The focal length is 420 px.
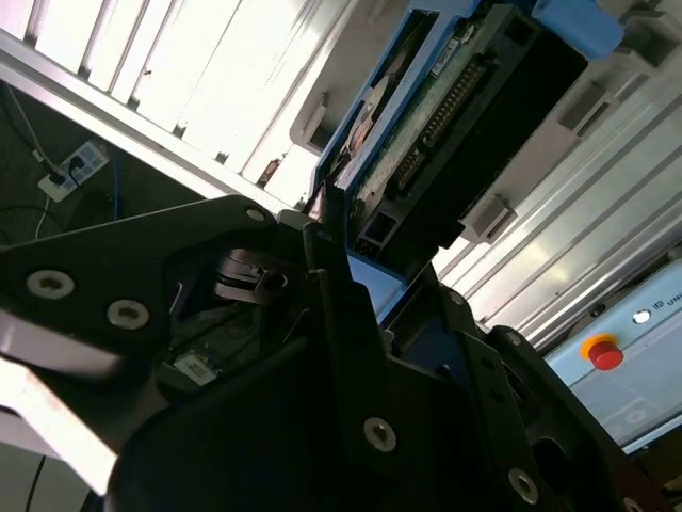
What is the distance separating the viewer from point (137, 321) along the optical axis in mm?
69

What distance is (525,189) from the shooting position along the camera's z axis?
37.4 cm

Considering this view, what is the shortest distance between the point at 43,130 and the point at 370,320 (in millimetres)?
1403

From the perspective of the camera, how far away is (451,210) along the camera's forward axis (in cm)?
12.7

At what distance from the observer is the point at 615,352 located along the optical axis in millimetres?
407

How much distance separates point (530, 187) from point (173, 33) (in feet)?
1.043

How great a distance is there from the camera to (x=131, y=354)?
0.211ft

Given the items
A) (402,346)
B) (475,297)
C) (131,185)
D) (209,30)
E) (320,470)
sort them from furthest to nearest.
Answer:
(131,185) > (475,297) > (209,30) > (402,346) > (320,470)

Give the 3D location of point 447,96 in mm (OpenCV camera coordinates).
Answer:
(30, -43, 116)

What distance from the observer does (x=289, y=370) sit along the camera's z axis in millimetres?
79

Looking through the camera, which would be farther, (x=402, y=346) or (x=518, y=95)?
(x=402, y=346)

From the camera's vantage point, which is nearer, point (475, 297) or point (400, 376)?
point (400, 376)

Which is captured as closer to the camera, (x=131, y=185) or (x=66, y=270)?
(x=66, y=270)

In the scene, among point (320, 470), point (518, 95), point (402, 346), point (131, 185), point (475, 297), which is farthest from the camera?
point (131, 185)

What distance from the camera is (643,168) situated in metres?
0.371

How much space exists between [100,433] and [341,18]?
0.319 m

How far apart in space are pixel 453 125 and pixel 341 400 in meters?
0.083

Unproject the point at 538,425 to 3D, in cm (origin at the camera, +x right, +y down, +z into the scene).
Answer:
(4.9, 4.2, 10.3)

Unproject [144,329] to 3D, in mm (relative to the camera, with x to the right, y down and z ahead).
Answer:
(-32, 12, 68)

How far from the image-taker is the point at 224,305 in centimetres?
10.7

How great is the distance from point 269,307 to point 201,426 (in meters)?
0.051

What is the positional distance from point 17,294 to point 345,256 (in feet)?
0.240

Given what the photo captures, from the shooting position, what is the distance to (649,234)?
16.05 inches
